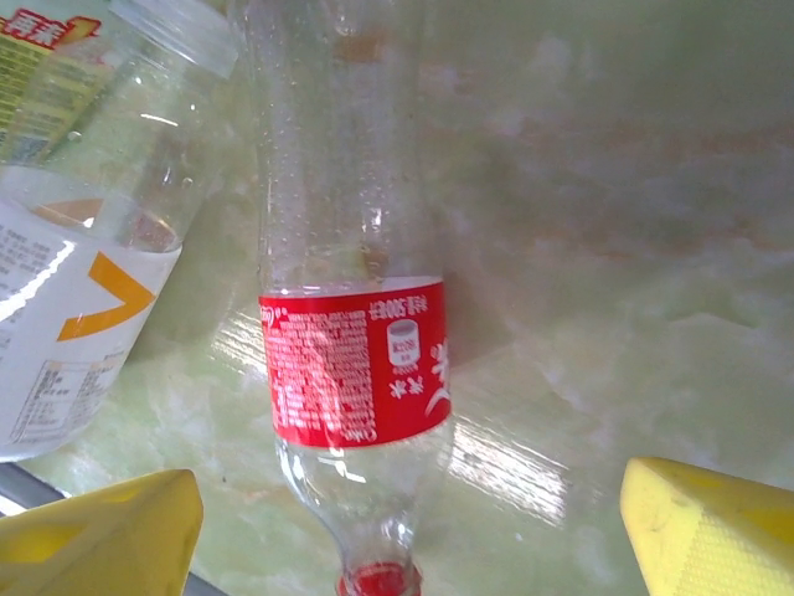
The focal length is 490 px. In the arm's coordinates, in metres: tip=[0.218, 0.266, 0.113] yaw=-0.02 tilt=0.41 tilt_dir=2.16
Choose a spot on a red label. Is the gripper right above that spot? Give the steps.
Red label: pixel (356, 360)
Where the gripper would land: (470, 364)
Error right in the picture ≈ -0.024 m
Error up in the picture ≈ 0.016 m
Picture right, in the arm's axes = (cos(yaw), sin(yaw)) = (cos(-0.02), sin(-0.02)) = (1.000, -0.020)
Picture up, in the arm's axes = (-sin(yaw), cos(yaw)) = (0.020, 1.000)
Move = error right × picture right + error up × picture up = -0.024 × (1.000, -0.020) + 0.016 × (0.020, 1.000) = (-0.024, 0.016) m
Target = tip + move = (0.218, 0.266) + (-0.024, 0.016) = (0.194, 0.282) m
Distance to move = √((-0.024)² + 0.016²) = 0.029 m
Lined up (within 0.02 m)? 0.029 ≥ 0.02, so no
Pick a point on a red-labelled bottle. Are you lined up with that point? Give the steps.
Red-labelled bottle: pixel (351, 301)
Where the gripper would land: (470, 364)
Error right in the picture ≈ -0.026 m
Error up in the picture ≈ 0.032 m
Picture right, in the arm's axes = (cos(yaw), sin(yaw)) = (cos(-0.02), sin(-0.02)) = (1.000, -0.020)
Picture up, in the arm's axes = (-sin(yaw), cos(yaw)) = (0.020, 1.000)
Move = error right × picture right + error up × picture up = -0.026 × (1.000, -0.020) + 0.032 × (0.020, 1.000) = (-0.025, 0.033) m
Target = tip + move = (0.218, 0.266) + (-0.025, 0.033) = (0.193, 0.299) m
Distance to move = √((-0.025)² + 0.033²) = 0.041 m
Lined up (within 0.02 m)? 0.041 ≥ 0.02, so no
